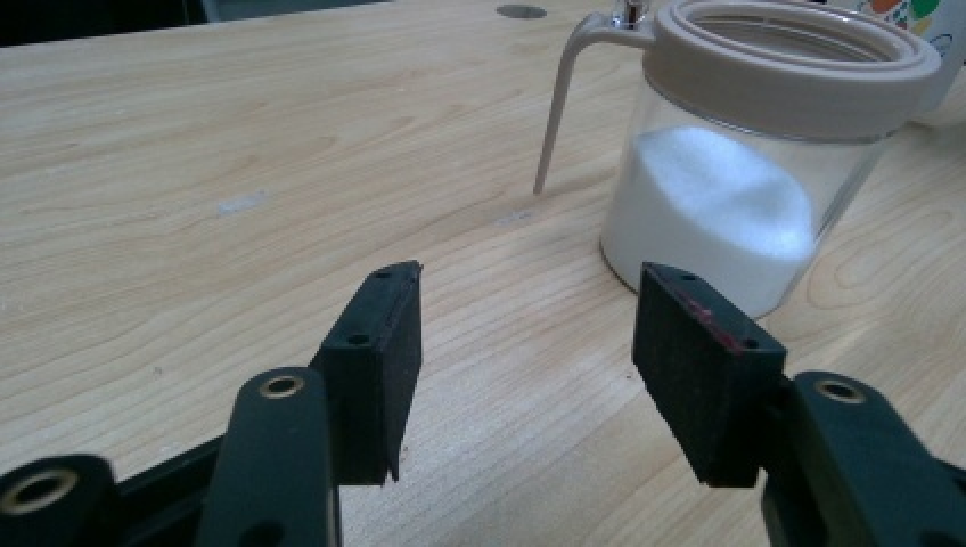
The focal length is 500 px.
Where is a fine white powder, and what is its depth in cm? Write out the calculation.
Position in the image: (709, 215)
Edges: (618, 192), (811, 252)
Size in pixels = sqrt((811 - 618)^2 + (252 - 192)^2) = 202 px
Real size: about 6.9 cm
Distance = focal length * real size / size in pixels = 500 * 6.9 / 202 = 17.1 cm
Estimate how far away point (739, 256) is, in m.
0.165
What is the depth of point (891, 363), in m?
0.174
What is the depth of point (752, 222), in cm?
15.8
